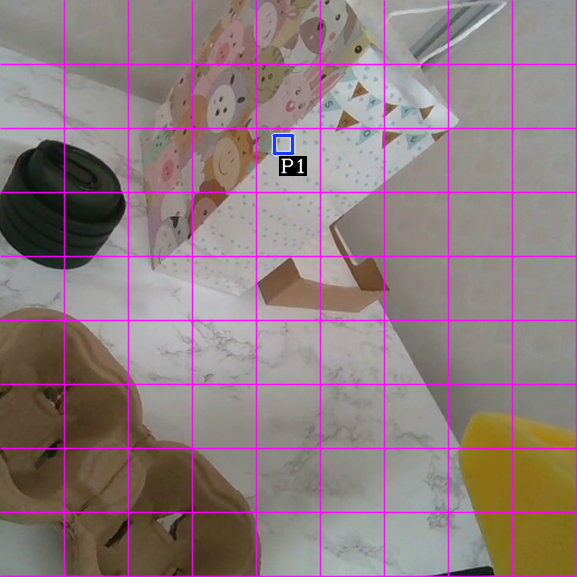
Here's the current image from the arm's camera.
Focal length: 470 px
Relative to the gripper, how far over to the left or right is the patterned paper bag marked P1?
40mm right
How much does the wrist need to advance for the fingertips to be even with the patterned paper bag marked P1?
292mm
